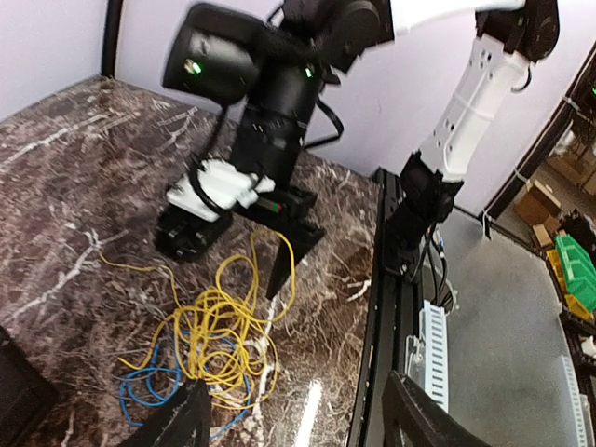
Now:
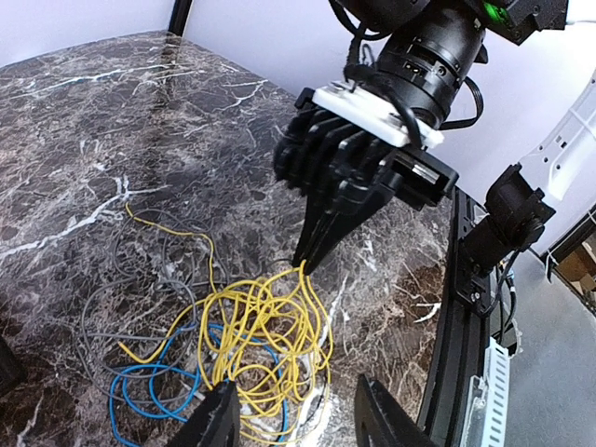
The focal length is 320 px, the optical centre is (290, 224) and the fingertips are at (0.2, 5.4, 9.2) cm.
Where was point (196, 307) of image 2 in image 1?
[167, 321]
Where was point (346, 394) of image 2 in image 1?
[294, 366]
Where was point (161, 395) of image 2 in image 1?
[156, 389]
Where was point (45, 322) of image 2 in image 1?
[61, 357]
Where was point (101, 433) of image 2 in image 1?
[120, 426]
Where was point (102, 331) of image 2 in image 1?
[105, 353]
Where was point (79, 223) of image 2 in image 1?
[67, 276]
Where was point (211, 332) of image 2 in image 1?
[183, 337]
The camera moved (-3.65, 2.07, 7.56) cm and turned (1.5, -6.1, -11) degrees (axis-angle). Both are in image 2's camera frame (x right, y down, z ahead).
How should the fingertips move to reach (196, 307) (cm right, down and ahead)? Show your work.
Same point in image 1: (167, 321)
Lens distortion: too large to triangulate
Depth by eye ≈ 22.7 cm
Right of the camera ≈ -7.1 cm
Down from the camera ≈ 6.2 cm
From the fingertips = (right, down, depth) - fingertips = (-7.1, 6.2, 22.7) - (0.2, 5.4, 9.2) = (-7.3, 0.8, 13.5) cm
Is that point where the fingertips would close? no
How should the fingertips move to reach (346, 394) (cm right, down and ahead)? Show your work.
Same point in image 1: (294, 366)
Lens distortion: too large to triangulate
Depth by eye ≈ 22.3 cm
Right of the camera ≈ 4.4 cm
Down from the camera ≈ 13.2 cm
From the fingertips = (right, down, depth) - fingertips = (4.4, 13.2, 22.3) - (0.2, 5.4, 9.2) = (4.2, 7.8, 13.1) cm
Is that point where the fingertips would close? no
